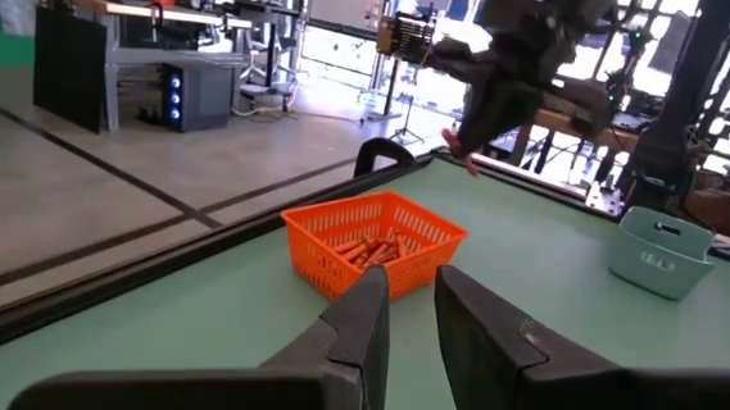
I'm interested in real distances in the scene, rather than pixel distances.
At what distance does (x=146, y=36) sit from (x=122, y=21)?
0.182 metres

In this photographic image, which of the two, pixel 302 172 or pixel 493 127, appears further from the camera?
pixel 302 172

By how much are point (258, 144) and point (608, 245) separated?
2701 millimetres

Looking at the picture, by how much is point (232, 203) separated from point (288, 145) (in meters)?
1.105

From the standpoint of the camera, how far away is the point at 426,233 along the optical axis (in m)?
0.461

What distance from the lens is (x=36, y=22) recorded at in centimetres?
270.4

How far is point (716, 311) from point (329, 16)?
381.7cm

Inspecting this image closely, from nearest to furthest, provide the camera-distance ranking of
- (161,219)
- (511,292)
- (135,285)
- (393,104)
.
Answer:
(135,285) < (511,292) < (161,219) < (393,104)

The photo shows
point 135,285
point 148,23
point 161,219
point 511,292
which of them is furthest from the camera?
point 148,23

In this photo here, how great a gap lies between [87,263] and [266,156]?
1.480 m

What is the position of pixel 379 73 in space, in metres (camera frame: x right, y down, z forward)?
(0.134, -1.231, 3.914)

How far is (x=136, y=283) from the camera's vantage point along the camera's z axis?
36.3 centimetres

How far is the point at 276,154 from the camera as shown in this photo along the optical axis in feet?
9.457

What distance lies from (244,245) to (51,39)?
309.9cm

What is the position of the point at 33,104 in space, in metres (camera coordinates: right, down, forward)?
(-2.313, -0.703, 2.934)

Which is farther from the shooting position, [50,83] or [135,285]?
[50,83]

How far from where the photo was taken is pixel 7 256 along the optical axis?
4.682 feet

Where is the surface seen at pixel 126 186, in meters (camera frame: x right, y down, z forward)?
(-1.177, -0.091, 2.063)

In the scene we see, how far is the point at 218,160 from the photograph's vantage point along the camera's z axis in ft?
8.500

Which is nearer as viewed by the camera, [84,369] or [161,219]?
[84,369]

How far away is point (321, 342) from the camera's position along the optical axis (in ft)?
0.216

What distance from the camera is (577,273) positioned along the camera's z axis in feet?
1.728

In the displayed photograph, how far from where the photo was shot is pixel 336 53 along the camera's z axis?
400.1 cm
